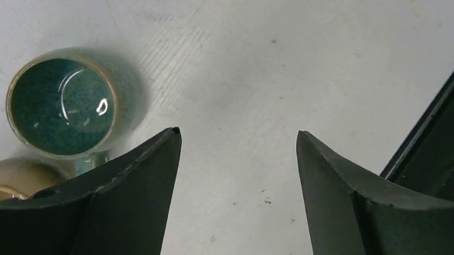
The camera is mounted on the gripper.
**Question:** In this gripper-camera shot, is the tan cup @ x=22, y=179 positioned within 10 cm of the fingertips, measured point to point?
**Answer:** no

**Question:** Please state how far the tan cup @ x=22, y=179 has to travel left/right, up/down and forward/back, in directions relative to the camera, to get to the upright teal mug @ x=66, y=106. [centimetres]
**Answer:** 0.4 cm to the right / 6.5 cm up / 6.0 cm forward

